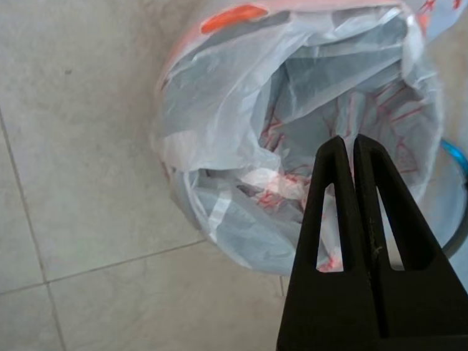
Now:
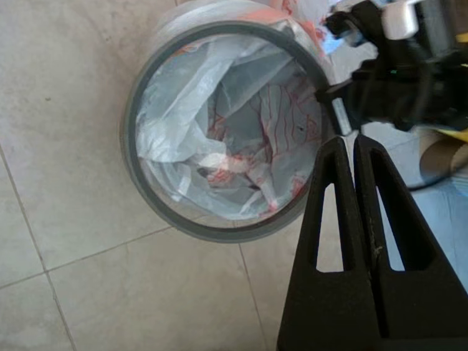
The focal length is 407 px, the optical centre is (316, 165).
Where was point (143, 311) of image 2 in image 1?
[157, 338]
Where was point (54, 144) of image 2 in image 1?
[71, 129]
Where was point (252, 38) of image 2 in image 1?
[340, 17]
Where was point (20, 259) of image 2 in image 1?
[17, 264]
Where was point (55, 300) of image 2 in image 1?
[55, 316]
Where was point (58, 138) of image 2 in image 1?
[77, 121]
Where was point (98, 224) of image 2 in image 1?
[115, 231]
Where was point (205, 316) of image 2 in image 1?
[229, 350]
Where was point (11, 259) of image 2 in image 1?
[6, 264]
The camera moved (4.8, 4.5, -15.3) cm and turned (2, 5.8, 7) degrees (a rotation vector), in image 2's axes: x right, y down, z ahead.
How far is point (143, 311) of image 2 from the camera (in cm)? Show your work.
In image 1: (157, 338)
Lens distortion: small
Without the rotation = (157, 338) rotated by (-2, -5.8, -7) degrees = (129, 385)
Parallax in y = 385 − 311 = 74 px
Pixels from centre = 385 − 165 = 220 px
Depth = (focal length × move down − pixels from centre × move ahead) / parallax = (407 × 4.5 − 220 × (-15.3)) / 74 = (1831.5 − (-3366)) / 74 = 5197.5 / 74 = 70.2 cm
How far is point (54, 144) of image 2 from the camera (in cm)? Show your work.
In image 1: (71, 129)
Lens distortion: small
Without the rotation = (71, 129) rotated by (-2, -5.8, -7) degrees = (10, 176)
Parallax in x = 10 − 54 = -44 px
Pixels from centre = 10 − 316 = -306 px
Depth = (focal length × move right − pixels from centre × move ahead) / parallax = (407 × 4.8 − (-306) × (-15.3)) / (-44) = (1953.6 − 4681.8) / (-44) = -2728.2 / (-44) = 62.0 cm
